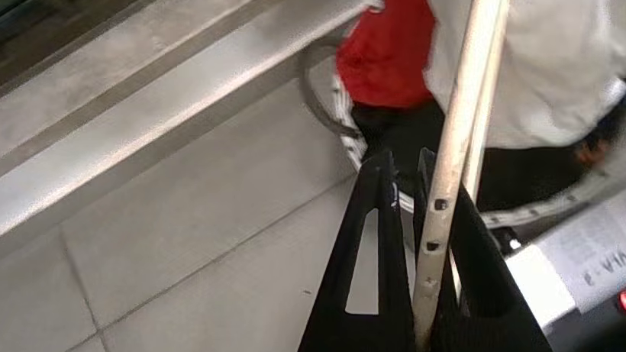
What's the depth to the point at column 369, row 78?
From where the picture was taken, the point at column 369, row 78 is about 63.4 cm away.

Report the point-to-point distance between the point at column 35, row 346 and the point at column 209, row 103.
Taking depth into account, the point at column 35, row 346 and the point at column 209, row 103 are 60.1 cm apart.

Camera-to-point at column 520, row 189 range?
The distance between the lens and the point at column 520, row 189 is 57.8 cm.

